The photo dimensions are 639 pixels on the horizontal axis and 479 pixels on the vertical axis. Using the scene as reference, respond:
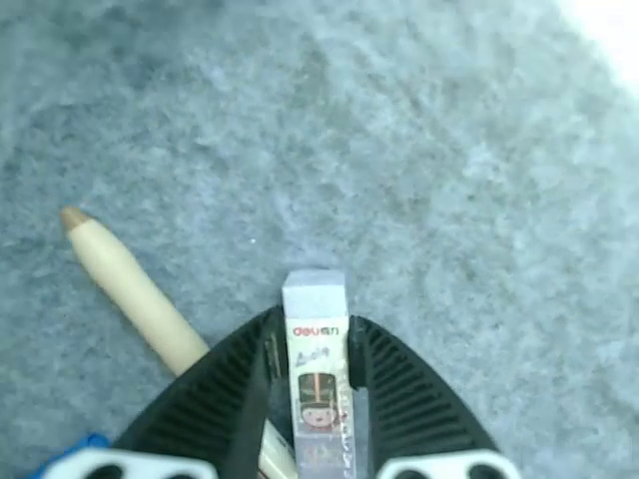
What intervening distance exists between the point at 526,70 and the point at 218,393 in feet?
0.350

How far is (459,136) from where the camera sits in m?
0.118

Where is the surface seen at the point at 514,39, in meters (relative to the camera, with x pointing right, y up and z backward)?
(0.046, 0.050, -0.113)

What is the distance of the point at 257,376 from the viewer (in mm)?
100

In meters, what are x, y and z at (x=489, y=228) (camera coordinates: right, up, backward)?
(0.044, 0.003, -0.124)

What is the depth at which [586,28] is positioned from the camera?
113 millimetres

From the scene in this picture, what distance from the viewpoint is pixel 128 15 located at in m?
0.106

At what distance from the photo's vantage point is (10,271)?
0.392 feet

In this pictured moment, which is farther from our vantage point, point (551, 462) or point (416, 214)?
point (551, 462)

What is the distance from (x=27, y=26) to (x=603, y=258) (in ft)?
0.527

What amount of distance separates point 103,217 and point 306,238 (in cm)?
5.3

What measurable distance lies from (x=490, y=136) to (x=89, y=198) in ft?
0.345

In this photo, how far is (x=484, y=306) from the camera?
0.425ft

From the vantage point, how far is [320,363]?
0.371ft

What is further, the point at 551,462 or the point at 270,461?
the point at 551,462

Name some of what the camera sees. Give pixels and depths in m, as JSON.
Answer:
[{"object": "cream pencil", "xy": [130, 285], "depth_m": 0.115}, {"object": "small white eraser", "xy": [316, 291], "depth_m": 0.108}]

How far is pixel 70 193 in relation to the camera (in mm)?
115
